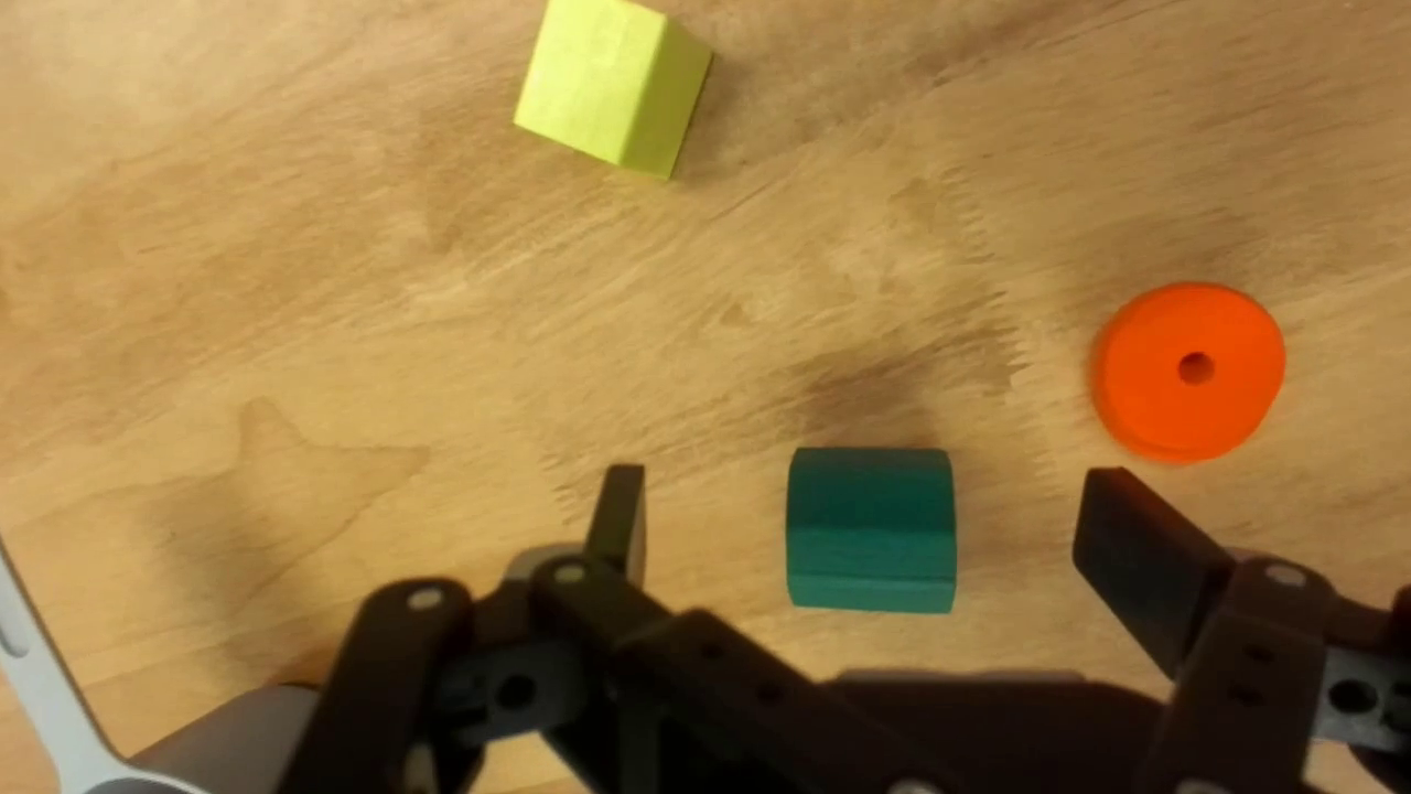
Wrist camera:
### Viewing this photo the right way up, on which side of the green block at (869,522) does the orange round block at (1187,354) appear: left or right?
Right.

### To keep a napkin apart from the orange round block at (1187,354), which side of the photo, right or left, should it be placed on?
Left.

### In a top-to-bottom list of what's in the photo, would the orange round block at (1187,354) be placed after the green block at (869,522)?
No.

